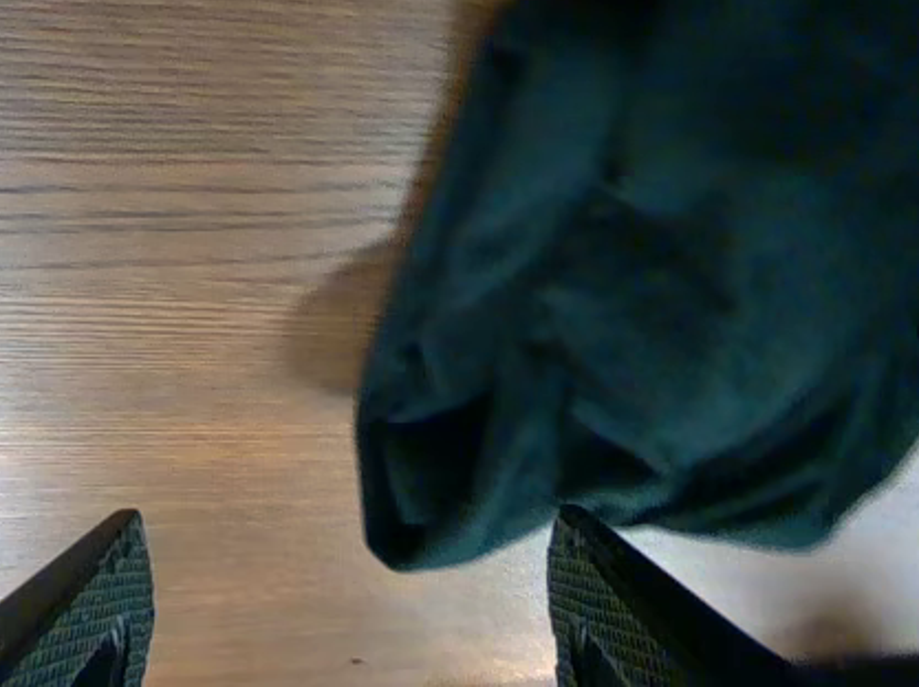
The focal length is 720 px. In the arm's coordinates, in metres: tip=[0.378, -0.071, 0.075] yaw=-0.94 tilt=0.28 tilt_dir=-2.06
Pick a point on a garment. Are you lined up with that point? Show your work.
Garment: at (752, 166)
Spot straight below the gripper: (304, 197)
Offset right in the image ≈ 0.101 m
Offset up in the image ≈ 0.006 m
Image right, in the arm's axes = (cos(yaw), sin(yaw)) = (cos(-0.94), sin(-0.94)) = (0.590, -0.808)
Image up, in the arm's axes = (-sin(yaw), cos(yaw)) = (0.808, 0.590)
Move = offset right × image right + offset up × image up = 0.101 × (0.590, -0.808) + 0.006 × (0.808, 0.590) = (0.064, -0.078) m
Goal = tip + move = (0.378, -0.071) + (0.064, -0.078) = (0.442, -0.149) m
Distance to move = √(0.064² + (-0.078)²) = 0.101 m
Lined up (within 0.02 m)? 0.101 ≥ 0.02, so no
